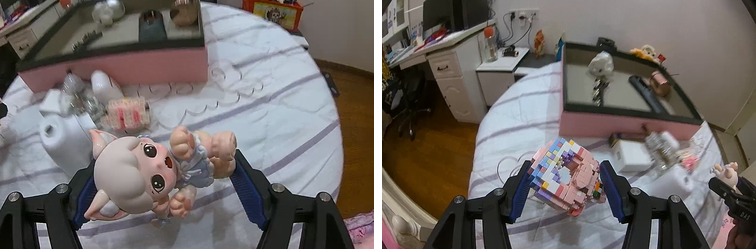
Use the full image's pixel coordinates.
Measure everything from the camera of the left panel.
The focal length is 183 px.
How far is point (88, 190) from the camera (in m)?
0.074
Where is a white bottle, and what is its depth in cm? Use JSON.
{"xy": [62, 138], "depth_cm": 12.8}
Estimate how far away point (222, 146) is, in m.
0.083
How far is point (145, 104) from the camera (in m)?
0.169
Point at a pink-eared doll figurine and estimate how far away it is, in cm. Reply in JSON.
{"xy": [153, 173], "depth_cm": 7.8}
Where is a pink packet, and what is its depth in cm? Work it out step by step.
Pixel: (127, 115)
Opposite edges: (105, 116), (149, 115)
Size in the image = sqrt((149 - 105)^2 + (116 - 115)^2) = 44 px
True size: about 4.1 cm
Depth = focal length * true size / size in the image = 183 * 4.1 / 44 = 17.1 cm
